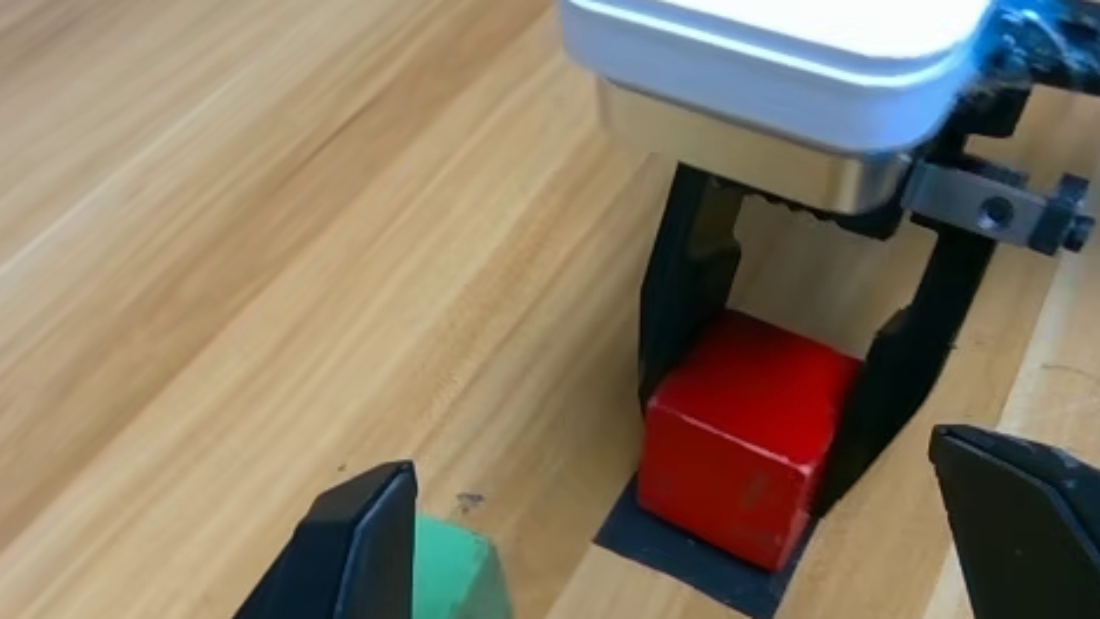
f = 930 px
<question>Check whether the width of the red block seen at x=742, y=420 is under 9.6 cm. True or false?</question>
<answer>true</answer>
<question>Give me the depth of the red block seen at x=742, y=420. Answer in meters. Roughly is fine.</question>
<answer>It's about 0.21 m away.</answer>
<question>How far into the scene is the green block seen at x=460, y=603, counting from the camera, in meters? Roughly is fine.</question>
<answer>0.19 m from the camera.</answer>
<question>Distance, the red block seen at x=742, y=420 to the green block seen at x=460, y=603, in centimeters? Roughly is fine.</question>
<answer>They're about 8 cm apart.</answer>
